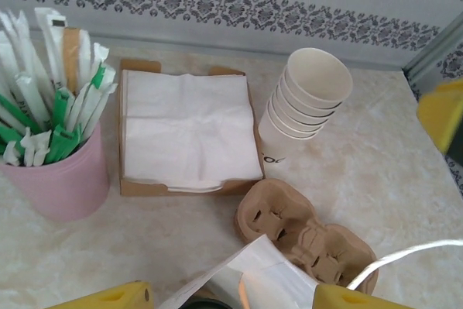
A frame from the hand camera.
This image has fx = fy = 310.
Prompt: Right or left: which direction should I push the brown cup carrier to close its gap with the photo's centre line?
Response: left

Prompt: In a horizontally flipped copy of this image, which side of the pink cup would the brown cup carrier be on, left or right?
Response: left

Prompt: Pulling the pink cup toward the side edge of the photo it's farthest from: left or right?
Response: right

